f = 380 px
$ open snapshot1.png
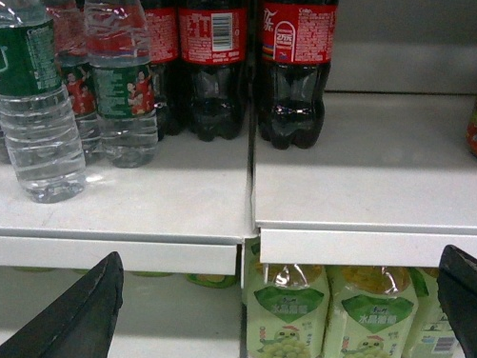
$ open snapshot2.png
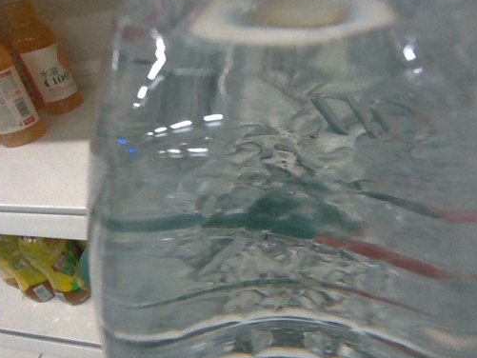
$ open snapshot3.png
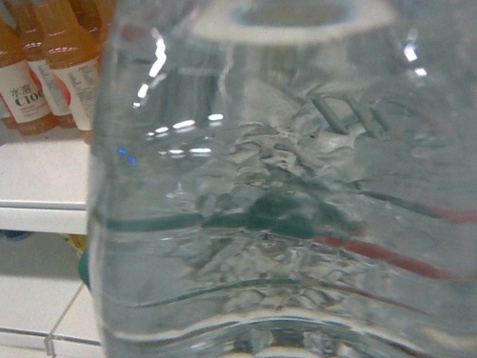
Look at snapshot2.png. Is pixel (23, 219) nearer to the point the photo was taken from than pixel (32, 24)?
yes
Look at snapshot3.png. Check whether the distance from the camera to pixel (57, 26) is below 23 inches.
yes
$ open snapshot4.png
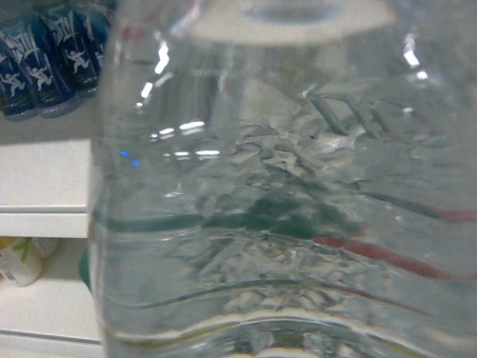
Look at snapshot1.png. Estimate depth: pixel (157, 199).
15.2 inches
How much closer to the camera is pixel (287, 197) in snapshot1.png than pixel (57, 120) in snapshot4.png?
9.2 inches
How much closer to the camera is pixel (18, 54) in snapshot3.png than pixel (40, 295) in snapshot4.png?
7.7 inches
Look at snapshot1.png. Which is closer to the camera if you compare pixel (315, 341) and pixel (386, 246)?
pixel (386, 246)
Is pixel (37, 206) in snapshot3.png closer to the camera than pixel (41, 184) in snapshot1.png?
no
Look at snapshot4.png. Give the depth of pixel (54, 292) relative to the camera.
28.2 inches
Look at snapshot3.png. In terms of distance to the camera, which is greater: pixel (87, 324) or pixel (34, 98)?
pixel (87, 324)
